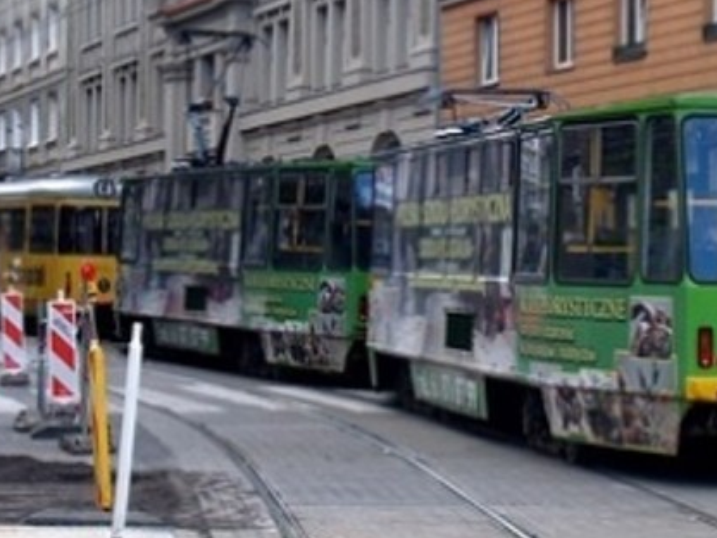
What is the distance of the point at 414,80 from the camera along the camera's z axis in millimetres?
47542

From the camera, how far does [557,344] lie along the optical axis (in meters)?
19.0

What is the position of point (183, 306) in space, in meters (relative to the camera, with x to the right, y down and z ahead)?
(-2.65, 0.56, 35.47)

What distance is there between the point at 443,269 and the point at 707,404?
228 inches

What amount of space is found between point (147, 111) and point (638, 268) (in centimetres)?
4912

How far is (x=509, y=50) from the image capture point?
43518mm

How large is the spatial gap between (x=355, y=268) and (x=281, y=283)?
2.18 meters

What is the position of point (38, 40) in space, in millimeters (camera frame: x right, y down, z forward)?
(-10527, -7535, 77776)

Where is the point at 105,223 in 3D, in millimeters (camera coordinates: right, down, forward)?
(-4463, -806, 41583)

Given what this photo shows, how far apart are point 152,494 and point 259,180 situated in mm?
16189

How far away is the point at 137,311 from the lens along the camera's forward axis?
38074 mm

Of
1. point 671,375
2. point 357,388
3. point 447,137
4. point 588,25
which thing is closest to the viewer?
point 671,375

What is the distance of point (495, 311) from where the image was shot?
67.5ft

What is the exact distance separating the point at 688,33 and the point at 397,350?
46.1 ft

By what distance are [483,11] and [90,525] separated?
31.5 m

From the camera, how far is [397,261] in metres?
24.5

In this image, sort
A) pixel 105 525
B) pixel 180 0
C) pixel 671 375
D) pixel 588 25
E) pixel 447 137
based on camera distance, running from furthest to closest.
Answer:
pixel 180 0 > pixel 588 25 > pixel 447 137 > pixel 671 375 > pixel 105 525

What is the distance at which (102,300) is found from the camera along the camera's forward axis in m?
41.3

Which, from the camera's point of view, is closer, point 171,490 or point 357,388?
point 171,490

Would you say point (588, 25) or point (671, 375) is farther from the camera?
point (588, 25)

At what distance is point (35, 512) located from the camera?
1476cm

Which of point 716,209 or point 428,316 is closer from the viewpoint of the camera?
point 716,209

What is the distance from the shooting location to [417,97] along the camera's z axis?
1861 inches
